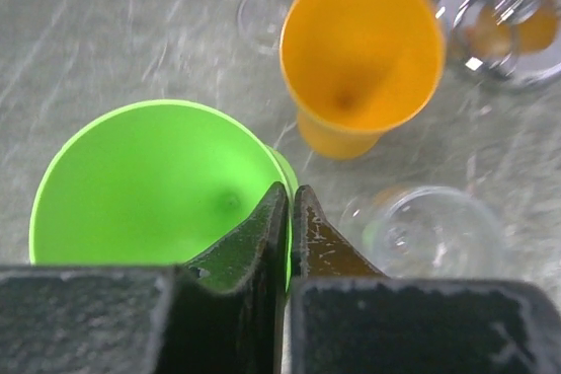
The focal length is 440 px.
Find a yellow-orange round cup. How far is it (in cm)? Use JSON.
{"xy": [363, 41], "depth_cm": 26.9}
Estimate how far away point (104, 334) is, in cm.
3.1
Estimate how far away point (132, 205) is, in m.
0.17
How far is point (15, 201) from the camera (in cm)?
36.3
